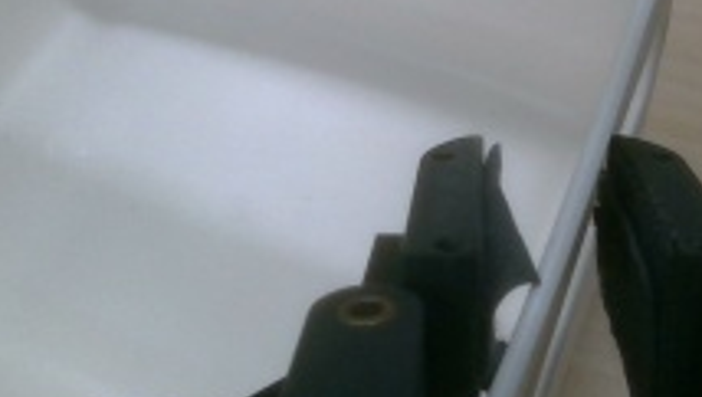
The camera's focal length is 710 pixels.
| the spot at pixel (x=250, y=86) camera depth | 27.7cm. |
| range to the spot at pixel (x=474, y=83) | 24.7cm. |
| deeper object, the spot at pixel (x=592, y=57) vs the spot at pixel (x=73, y=228) | The spot at pixel (x=73, y=228). |
| range to the spot at pixel (x=145, y=323) | 24.3cm. |
| camera-to-spot at pixel (x=451, y=270) distance | 7.6cm. |
| the spot at pixel (x=411, y=67) observed depth | 25.6cm. |
| the spot at pixel (x=592, y=57) → the spot at pixel (x=451, y=270) length | 16.6cm. |
